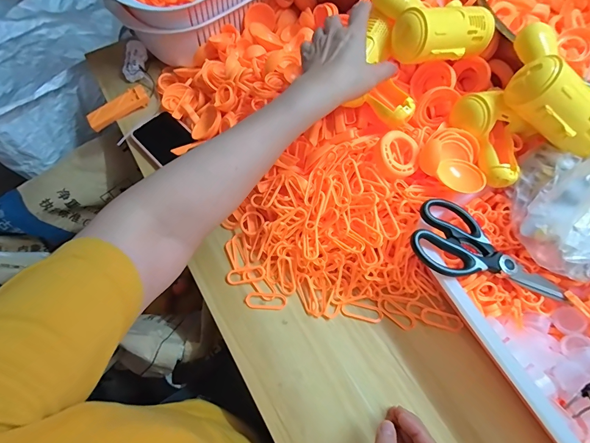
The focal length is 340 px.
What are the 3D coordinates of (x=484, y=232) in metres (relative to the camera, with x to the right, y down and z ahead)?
(0.225, 0.014, 0.405)

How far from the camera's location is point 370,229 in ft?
1.36

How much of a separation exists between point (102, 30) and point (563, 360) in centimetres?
110.4

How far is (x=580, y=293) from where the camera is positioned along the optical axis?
15.30 inches

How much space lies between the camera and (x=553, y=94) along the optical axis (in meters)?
0.35

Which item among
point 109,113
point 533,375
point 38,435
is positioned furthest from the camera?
point 109,113

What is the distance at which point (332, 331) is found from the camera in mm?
432

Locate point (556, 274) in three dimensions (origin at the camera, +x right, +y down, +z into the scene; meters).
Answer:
(0.298, 0.061, 0.388)

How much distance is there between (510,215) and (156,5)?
58.2cm

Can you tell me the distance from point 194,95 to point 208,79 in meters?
0.04

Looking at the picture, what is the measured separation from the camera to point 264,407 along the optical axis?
1.298 feet

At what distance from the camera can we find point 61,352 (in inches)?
7.38

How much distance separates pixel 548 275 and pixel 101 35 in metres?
1.05

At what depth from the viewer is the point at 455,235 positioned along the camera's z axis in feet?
1.25

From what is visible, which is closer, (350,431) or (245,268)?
(350,431)

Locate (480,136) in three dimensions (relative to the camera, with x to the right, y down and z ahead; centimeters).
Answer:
(22.0, -10.0, 40.7)

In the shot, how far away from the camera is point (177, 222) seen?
0.963 ft

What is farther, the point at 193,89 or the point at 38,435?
the point at 193,89

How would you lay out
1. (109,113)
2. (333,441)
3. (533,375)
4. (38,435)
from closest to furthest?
(38,435)
(533,375)
(333,441)
(109,113)

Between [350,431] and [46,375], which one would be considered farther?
[350,431]

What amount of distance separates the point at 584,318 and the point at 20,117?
0.96m

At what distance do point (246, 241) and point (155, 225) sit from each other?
21.1cm

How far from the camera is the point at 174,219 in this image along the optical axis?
29.3 cm
